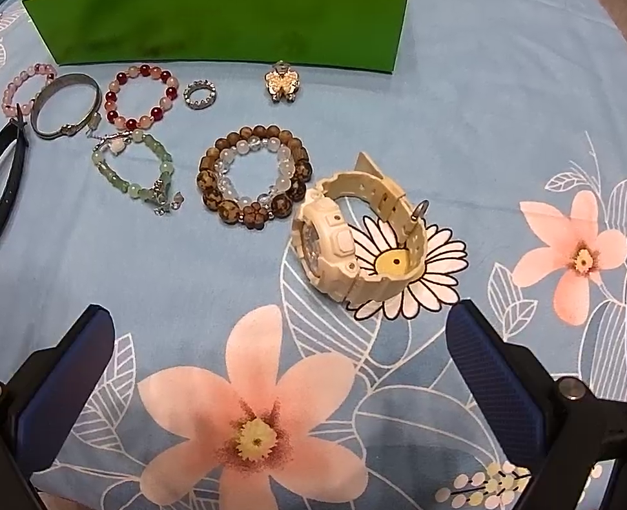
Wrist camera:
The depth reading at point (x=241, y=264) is 0.199 m.
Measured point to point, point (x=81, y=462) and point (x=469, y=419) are 0.190 m apart.
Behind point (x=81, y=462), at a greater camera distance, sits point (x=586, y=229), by 0.054 m.
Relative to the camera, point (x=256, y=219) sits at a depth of 0.202 m.
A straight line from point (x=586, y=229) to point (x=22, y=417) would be 0.278 m long.
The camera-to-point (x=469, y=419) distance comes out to 0.171 m.
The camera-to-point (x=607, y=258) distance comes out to 0.202 m.
